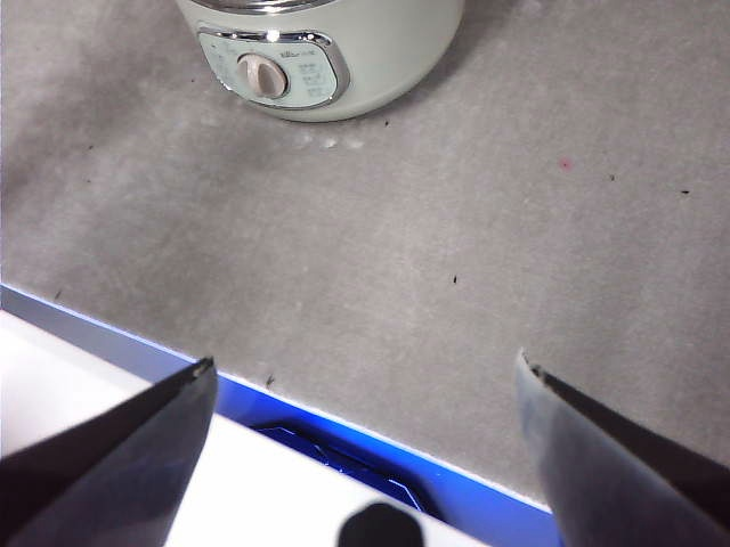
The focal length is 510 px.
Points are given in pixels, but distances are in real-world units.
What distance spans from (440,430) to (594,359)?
0.12 m

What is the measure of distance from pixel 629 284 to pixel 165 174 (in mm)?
405

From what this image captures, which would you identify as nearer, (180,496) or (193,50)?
(180,496)

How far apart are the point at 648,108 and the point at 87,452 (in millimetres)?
462

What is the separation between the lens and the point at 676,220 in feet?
1.25

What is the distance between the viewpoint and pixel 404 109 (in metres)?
0.46

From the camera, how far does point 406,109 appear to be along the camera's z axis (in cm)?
46.3

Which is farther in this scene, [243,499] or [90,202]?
[90,202]

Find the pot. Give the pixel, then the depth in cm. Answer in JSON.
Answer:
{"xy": [389, 68], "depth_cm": 41.0}

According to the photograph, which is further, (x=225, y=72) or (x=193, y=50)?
(x=193, y=50)

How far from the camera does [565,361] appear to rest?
358mm

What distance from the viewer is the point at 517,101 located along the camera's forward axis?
1.463 feet

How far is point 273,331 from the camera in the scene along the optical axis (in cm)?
40.5

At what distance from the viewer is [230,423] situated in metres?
0.38

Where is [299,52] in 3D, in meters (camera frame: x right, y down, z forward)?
(-0.053, -0.157, 0.369)

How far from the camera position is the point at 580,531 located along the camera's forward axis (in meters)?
0.10

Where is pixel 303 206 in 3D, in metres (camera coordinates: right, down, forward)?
(-0.061, -0.056, 0.444)

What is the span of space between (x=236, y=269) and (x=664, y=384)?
0.33m
